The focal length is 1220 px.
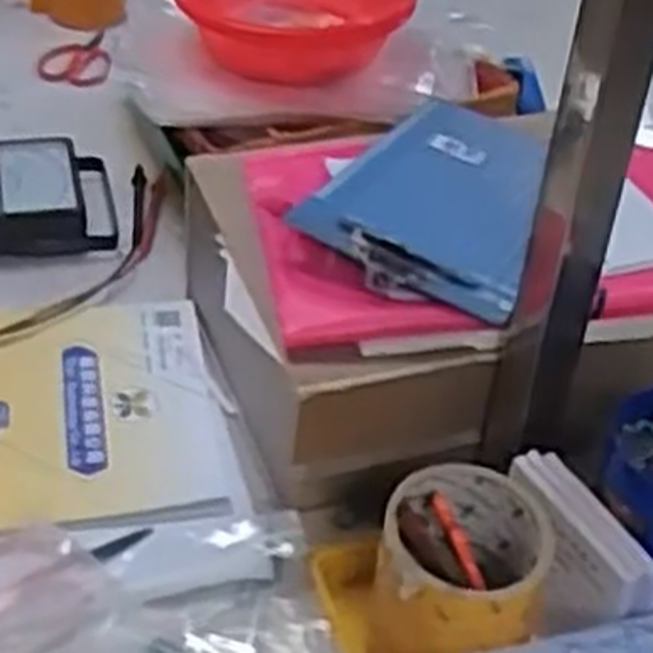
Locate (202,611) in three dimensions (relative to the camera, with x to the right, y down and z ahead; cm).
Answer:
(-7.1, 16.0, 72.2)

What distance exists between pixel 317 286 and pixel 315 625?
0.631 feet

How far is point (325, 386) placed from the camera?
2.314ft

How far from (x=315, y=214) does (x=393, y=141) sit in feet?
0.424

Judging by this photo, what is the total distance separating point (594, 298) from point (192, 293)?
331 millimetres

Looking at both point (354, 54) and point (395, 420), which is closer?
point (395, 420)

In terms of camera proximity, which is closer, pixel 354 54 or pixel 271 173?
pixel 271 173

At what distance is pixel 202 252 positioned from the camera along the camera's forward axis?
93.4 centimetres

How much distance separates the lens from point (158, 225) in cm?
102.5

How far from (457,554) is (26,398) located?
0.353m

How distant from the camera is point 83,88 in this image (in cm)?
120.8

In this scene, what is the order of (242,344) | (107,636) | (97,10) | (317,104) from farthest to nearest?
(97,10), (317,104), (242,344), (107,636)

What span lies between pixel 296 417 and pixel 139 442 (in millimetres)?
167

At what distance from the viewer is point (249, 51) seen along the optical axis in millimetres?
1012

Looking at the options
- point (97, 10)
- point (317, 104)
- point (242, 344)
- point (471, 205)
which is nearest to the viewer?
point (471, 205)

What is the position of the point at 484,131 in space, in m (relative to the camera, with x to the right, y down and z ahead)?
(0.116, -0.144, 0.893)

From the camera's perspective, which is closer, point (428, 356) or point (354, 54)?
point (428, 356)

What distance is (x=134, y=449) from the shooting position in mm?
825

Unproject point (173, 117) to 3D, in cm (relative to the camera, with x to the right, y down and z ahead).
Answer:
(-12.4, -16.8, 97.3)

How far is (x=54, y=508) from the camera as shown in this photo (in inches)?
30.65

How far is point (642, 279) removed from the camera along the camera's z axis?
0.749 m

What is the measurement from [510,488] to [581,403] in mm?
201

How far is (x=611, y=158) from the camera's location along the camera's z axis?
75.0 centimetres
